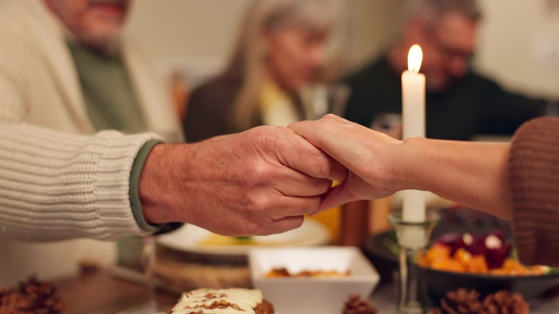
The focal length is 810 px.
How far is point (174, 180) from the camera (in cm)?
88.1
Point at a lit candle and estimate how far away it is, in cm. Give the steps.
Location: (413, 125)
Opposite edges: (413, 45), (413, 220)
Span in the image = 220 - 45 = 175 px
True span ≈ 18.2 cm
Depth = focal length × true span / span in the image = 810 × 18.2 / 175 = 84.2 cm
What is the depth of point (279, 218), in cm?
88.2
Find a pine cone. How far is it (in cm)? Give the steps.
Location: (460, 303)
Opposite edges: (433, 311), (479, 300)
Span in the image = √((479 - 433)² + (311 - 300)²) = 47 px
True span ≈ 5.1 cm
Depth = focal length × true span / span in the image = 810 × 5.1 / 47 = 87.9 cm
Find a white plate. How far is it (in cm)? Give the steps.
Location: (281, 240)
Opposite edges: (159, 243), (329, 234)
Span in the image = √((329 - 159)² + (243 - 234)²) = 170 px
True span ≈ 26.4 cm
Depth = focal length × true span / span in the image = 810 × 26.4 / 170 = 125.8 cm
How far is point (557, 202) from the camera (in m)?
0.697
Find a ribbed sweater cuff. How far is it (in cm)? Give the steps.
Location: (134, 186)
Opposite edges: (141, 226), (145, 143)
Span in the image = √((145 - 141)² + (226 - 143)²) = 83 px
True span ≈ 9.2 cm
Depth = focal length × true span / span in the image = 810 × 9.2 / 83 = 89.8 cm
